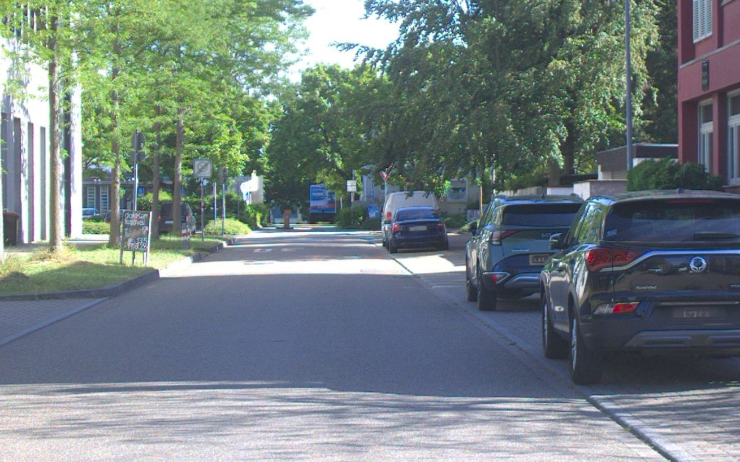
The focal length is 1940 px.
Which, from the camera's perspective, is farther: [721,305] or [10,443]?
[721,305]

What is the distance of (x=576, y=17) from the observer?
56.0 m

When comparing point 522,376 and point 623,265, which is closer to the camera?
point 623,265

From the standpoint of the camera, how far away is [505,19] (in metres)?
56.6

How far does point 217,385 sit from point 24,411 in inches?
83.2

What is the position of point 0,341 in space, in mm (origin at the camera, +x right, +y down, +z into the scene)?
(-4063, 1215, 21232)

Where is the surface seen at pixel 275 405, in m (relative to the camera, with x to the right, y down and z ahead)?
(-0.72, 1.31, 14.62)

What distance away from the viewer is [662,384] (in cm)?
1630

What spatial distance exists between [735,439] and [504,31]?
45.0 metres

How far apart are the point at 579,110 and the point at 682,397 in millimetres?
42175

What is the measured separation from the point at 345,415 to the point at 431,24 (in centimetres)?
4435

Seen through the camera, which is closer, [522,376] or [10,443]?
[10,443]

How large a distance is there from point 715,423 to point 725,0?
28761 millimetres

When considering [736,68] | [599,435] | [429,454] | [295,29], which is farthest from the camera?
[295,29]

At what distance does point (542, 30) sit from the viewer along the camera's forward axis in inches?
2326

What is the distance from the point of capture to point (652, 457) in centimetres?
1199

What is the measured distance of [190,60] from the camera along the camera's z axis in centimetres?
6244

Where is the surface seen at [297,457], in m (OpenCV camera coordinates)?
(-0.44, 1.36, 11.67)

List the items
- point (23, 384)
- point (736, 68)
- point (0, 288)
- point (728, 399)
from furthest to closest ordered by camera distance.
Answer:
1. point (736, 68)
2. point (0, 288)
3. point (23, 384)
4. point (728, 399)

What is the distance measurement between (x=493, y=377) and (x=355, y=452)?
5.31 meters

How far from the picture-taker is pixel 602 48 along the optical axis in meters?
57.3

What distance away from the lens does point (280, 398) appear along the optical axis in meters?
15.1

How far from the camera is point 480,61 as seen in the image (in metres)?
55.8
